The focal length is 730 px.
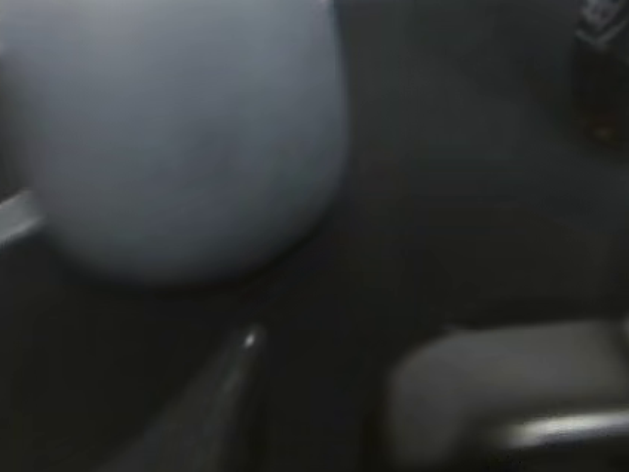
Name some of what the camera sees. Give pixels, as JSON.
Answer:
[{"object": "handle", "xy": [527, 391]}]

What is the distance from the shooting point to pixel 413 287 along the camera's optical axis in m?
0.17

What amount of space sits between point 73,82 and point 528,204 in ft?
0.38

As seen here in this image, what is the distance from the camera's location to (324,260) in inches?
7.00

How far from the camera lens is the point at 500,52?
9.98 inches

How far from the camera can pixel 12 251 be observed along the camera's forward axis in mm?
191

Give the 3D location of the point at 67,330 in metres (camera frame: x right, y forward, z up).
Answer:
(-0.055, 0.167, -0.021)

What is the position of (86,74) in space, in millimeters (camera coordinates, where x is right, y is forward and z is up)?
(-42, 136, 30)

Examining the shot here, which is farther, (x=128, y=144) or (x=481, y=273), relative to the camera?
(x=481, y=273)

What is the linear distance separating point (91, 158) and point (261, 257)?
4.7 cm

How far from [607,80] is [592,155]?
2.1cm

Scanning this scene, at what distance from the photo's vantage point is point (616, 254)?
0.562ft

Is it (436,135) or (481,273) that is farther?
(436,135)

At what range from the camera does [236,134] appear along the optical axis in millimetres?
153

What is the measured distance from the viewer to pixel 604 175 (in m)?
0.20

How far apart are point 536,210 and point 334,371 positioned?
0.07 meters

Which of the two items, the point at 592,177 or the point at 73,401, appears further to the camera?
the point at 592,177

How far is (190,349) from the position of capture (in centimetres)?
16.0
